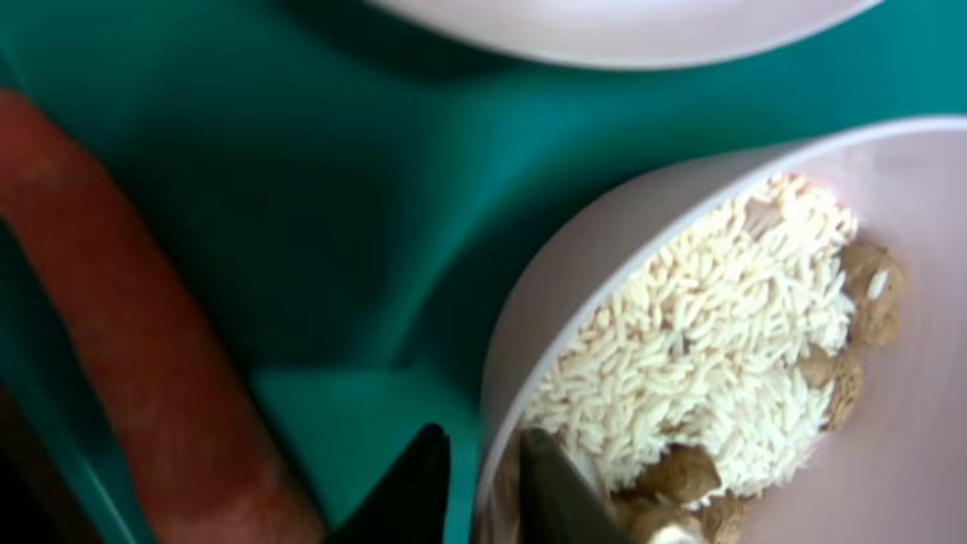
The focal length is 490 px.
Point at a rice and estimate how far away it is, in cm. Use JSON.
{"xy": [636, 367], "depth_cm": 10.6}
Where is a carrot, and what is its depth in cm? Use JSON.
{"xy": [216, 491], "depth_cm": 8.2}
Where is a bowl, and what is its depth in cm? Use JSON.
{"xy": [620, 35], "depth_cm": 8.8}
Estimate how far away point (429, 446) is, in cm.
8.2
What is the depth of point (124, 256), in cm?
7.7
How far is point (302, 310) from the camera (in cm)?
10.0
